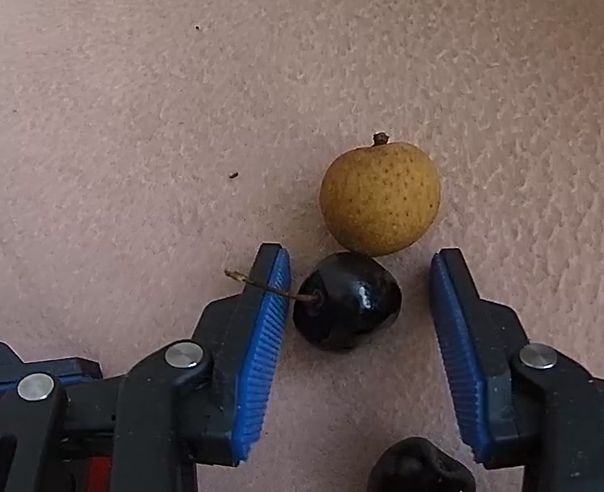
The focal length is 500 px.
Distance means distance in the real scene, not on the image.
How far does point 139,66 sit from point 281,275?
0.08 m

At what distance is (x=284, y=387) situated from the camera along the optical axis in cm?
12.3

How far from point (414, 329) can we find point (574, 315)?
0.141 ft

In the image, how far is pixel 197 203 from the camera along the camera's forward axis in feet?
0.44

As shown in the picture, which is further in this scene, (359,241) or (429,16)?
(429,16)

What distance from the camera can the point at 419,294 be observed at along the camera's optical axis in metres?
0.12

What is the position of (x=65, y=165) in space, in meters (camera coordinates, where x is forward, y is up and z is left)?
(0.140, 0.021, 0.073)

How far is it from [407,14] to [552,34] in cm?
4.7

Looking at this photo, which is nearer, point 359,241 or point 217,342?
point 217,342

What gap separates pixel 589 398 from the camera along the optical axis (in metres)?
0.07

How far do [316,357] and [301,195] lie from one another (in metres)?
0.04

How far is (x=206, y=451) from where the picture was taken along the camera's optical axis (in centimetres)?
7.5

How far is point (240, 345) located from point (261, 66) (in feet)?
0.28

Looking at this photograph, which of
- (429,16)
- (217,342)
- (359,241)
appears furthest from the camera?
(429,16)

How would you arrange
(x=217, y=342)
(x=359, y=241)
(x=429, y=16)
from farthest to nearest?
(x=429, y=16), (x=359, y=241), (x=217, y=342)

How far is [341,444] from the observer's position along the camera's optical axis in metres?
0.12

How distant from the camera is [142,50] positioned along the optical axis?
0.478ft

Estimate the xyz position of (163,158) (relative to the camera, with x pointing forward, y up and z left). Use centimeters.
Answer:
(13.7, 2.4, 4.0)

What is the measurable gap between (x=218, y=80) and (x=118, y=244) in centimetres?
5.6

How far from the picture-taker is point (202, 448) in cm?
7.5

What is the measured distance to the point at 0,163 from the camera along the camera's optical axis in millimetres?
142

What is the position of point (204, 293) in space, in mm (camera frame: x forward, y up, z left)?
(129, -13, 25)

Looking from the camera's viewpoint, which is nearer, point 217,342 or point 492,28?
point 217,342
